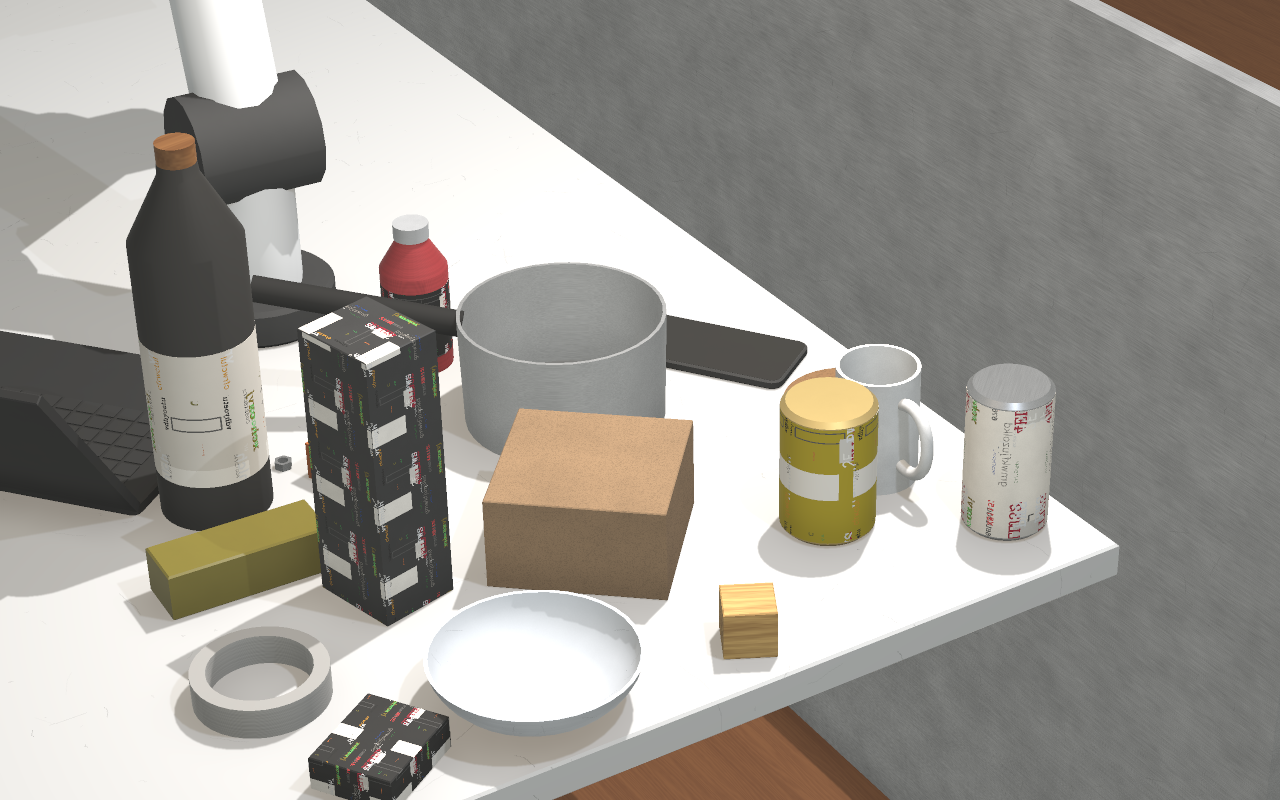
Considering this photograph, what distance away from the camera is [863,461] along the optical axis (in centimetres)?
202.2

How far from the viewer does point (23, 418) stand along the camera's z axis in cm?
197.2

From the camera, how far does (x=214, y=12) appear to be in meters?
2.235

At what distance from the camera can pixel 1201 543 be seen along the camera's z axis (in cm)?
226.1

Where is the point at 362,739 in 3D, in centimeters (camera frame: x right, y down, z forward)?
(-18.6, 22.8, 182.1)

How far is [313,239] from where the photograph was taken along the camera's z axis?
2506mm

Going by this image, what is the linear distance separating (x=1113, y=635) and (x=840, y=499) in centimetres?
48.8

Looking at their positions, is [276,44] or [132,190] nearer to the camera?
[132,190]

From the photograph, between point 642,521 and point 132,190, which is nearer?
point 642,521

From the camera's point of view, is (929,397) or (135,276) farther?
(929,397)

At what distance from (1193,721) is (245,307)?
0.906 meters

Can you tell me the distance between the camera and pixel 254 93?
2.258m

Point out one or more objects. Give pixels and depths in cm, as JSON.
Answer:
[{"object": "cube", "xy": [748, 620], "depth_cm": 191.7}, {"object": "can", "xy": [828, 461], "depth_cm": 201.2}]

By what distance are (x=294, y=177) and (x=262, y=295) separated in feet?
0.501

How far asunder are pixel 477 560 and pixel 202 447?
0.225m

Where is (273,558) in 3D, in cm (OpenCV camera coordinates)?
(-27.2, 11.7, 200.9)

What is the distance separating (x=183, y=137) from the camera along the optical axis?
6.477 ft

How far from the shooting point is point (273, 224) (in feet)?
7.570
